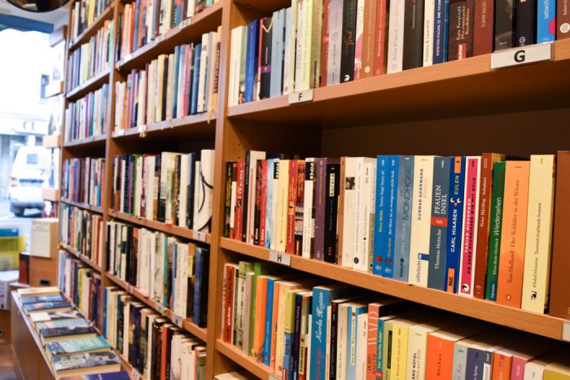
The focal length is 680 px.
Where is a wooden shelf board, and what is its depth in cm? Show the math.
Position in the image: (418, 294)
Endpoints: (220, 245), (562, 330)
Size in pixels = sqrt((562 - 220)**2 + (330 - 245)**2) = 352 px
Real size ~ 52.9 cm
Depth = focal length * real size / size in pixels = 680 * 52.9 / 352 = 102.2 cm
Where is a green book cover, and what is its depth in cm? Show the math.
Position in the image: (495, 229)
Endpoints: (490, 299), (500, 161)
Size in pixels = sqrt((500 - 490)**2 + (299 - 161)**2) = 138 px
Real size ~ 19.9 cm
Depth = focal length * real size / size in pixels = 680 * 19.9 / 138 = 98.1 cm
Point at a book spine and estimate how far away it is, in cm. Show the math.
Position in the image: (513, 233)
Endpoints: (508, 304), (518, 161)
Size in pixels = sqrt((518 - 508)**2 + (304 - 161)**2) = 143 px
Real size ~ 20.1 cm
Depth = focal length * real size / size in pixels = 680 * 20.1 / 143 = 95.6 cm
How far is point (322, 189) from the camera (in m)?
1.25
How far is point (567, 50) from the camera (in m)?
0.89
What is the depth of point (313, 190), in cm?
126.9
